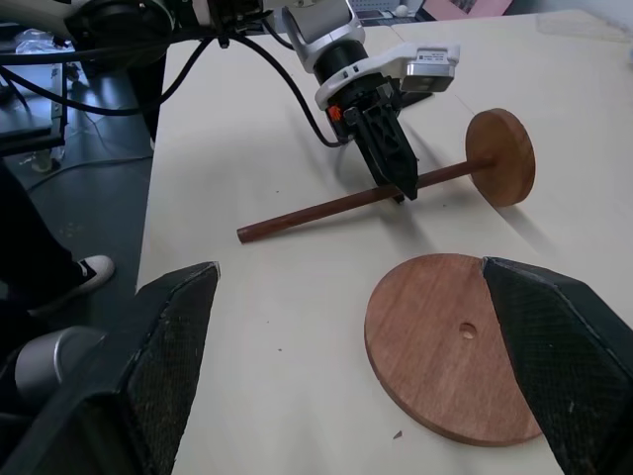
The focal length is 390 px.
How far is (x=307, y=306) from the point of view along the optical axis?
28.3 cm

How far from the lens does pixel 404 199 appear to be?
1.173 ft

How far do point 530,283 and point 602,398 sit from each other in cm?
2.6

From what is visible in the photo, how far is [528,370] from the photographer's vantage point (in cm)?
8.1

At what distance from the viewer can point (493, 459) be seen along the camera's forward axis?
217mm

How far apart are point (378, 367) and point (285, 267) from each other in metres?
0.105

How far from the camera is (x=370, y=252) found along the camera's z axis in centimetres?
31.8

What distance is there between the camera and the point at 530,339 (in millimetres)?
81

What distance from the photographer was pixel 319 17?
0.999 ft

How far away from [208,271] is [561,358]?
0.248 feet

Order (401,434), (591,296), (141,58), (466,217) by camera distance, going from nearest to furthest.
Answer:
(591,296)
(401,434)
(141,58)
(466,217)

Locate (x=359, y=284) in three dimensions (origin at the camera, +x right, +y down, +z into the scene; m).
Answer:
(0.036, 0.036, 0.297)

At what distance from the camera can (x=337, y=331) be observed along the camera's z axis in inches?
10.66

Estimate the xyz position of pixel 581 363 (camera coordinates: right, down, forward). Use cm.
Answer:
(4.6, 2.1, 6.5)

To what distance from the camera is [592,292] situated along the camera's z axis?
73 mm

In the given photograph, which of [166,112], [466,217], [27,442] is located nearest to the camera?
[27,442]

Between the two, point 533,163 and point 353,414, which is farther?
point 533,163

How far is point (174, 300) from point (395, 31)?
2.310 feet

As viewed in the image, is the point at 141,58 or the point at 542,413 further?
the point at 141,58

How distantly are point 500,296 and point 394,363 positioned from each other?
0.543 feet

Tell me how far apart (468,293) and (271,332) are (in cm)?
14.4

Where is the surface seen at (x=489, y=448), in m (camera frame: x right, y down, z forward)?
(0.101, 0.121, 0.221)

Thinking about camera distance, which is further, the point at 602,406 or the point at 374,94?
the point at 374,94
